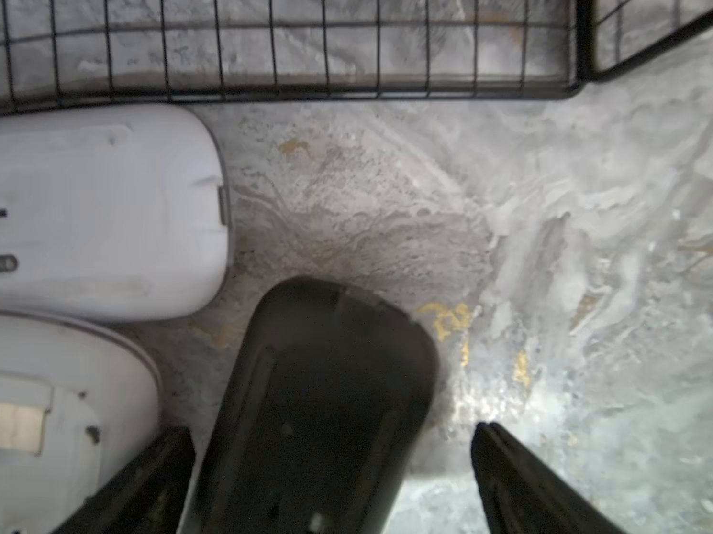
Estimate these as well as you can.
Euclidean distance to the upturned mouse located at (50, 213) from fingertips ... 9.2 cm
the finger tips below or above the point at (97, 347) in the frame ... below
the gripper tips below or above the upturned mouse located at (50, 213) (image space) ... below
